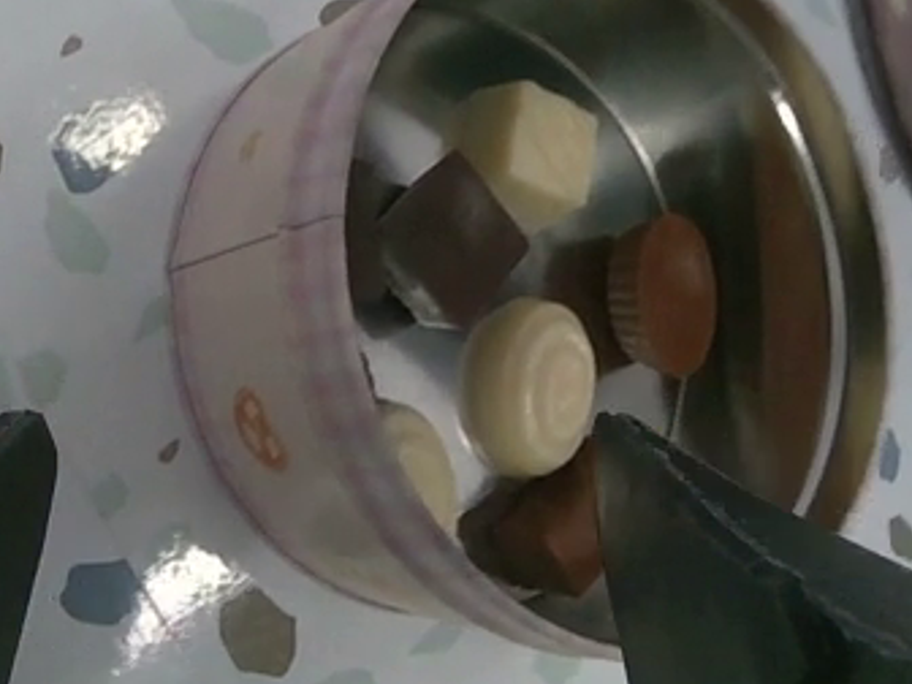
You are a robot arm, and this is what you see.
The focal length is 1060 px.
<question>Can the hand, opened 1.5cm, get around the chocolate at pixel (451, 240)?</question>
<answer>no</answer>
<question>Camera-to-chocolate at pixel (451, 240) range? Tell me briefly.</question>
<answer>About 21.2cm from the camera.</answer>
